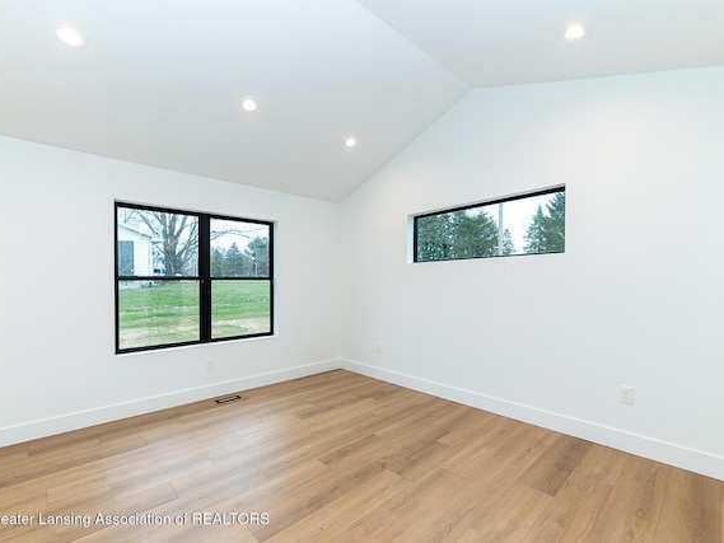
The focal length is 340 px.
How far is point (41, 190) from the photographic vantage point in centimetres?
270

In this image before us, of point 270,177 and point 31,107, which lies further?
point 270,177

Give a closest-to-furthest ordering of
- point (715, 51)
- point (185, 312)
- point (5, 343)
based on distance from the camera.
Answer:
point (715, 51), point (5, 343), point (185, 312)

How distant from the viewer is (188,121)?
9.48ft

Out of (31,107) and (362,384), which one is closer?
(31,107)

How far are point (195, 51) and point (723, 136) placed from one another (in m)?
3.58

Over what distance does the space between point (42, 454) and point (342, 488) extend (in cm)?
225

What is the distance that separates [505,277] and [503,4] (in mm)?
2121

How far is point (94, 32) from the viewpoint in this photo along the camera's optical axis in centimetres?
203

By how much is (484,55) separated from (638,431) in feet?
10.0

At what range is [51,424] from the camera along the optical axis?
2691mm

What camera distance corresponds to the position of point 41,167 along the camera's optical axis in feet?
8.85

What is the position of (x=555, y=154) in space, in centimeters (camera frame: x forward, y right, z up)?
(295, 166, 101)

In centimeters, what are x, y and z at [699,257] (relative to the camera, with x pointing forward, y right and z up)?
(234, 226, 9)

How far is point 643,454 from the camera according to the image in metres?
2.51

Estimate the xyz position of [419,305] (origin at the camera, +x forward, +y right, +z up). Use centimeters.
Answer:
(397, 67, -40)

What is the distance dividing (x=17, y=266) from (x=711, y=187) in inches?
201

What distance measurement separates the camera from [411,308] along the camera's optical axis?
4.05m

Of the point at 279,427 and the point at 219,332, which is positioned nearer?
the point at 279,427

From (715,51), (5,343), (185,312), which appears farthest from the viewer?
(185,312)

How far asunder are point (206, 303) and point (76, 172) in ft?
5.53

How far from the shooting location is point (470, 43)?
2.49 m

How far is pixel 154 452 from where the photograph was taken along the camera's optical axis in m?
2.44
